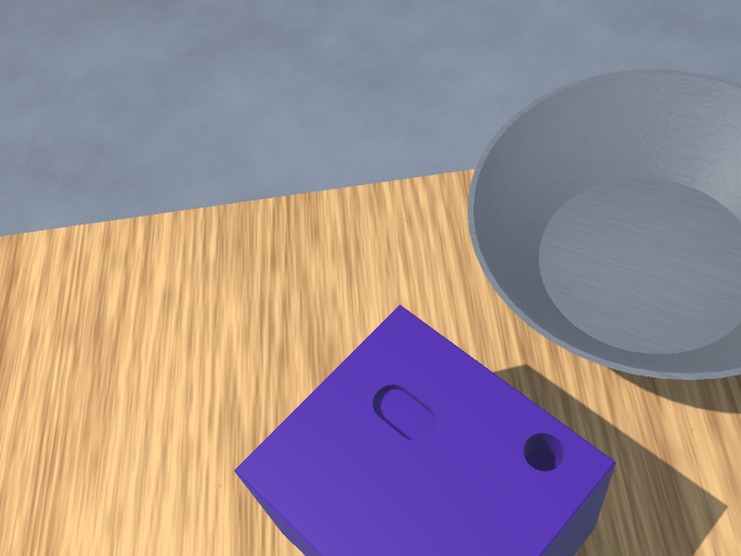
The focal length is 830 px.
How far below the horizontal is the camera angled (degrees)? 56
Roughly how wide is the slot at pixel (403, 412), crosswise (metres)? 0.012
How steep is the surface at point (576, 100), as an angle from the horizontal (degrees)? 59
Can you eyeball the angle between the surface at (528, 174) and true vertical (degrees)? 37
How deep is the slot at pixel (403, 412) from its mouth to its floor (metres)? 0.003
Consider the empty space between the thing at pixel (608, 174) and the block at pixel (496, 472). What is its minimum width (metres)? 0.031
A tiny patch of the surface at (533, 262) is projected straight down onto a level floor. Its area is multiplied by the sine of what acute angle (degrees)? 39
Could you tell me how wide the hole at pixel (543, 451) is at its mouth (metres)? 0.012
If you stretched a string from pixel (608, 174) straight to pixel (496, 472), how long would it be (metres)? 0.179
